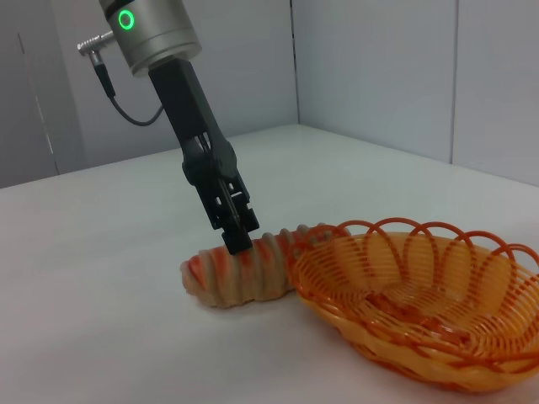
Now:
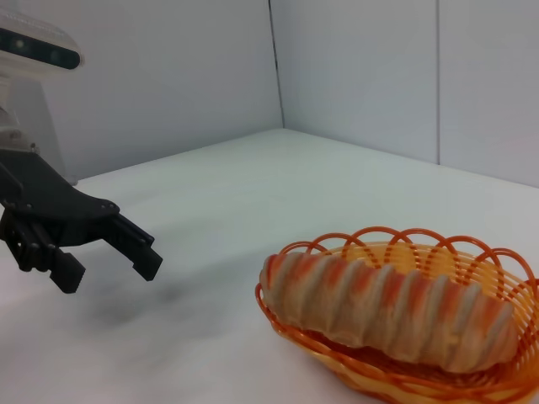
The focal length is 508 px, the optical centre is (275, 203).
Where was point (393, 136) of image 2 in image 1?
[408, 136]
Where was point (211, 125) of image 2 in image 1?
[229, 118]
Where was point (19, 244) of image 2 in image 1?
moved
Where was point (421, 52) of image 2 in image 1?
[440, 55]
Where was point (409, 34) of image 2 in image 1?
[429, 38]
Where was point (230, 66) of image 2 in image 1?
[249, 61]
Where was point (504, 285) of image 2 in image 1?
[516, 276]
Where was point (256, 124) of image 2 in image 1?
[272, 118]
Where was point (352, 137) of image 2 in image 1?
[367, 135]
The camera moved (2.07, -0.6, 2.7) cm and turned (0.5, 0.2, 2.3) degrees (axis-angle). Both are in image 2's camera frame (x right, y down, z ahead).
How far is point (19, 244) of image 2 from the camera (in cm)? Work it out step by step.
Same point in image 1: it moved, so can't triangulate
Estimated depth ~ 33.6 cm
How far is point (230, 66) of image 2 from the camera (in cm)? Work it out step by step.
Same point in image 1: (249, 61)
Lens distortion: small
Without the rotation = (249, 61) rotated by (-0.5, -0.2, -2.3) degrees = (242, 67)
Shift in x = 242 - 230 = 12 px
Pixels from centre = 242 - 275 = -33 px
Depth = (focal length * move right - pixels from centre * move ahead) / shift = (508 * 2.07 - (-33) * 2.7) / 12 = (1051.56 - (-89.1)) / 12 = 1140.66 / 12 = 95.1 cm
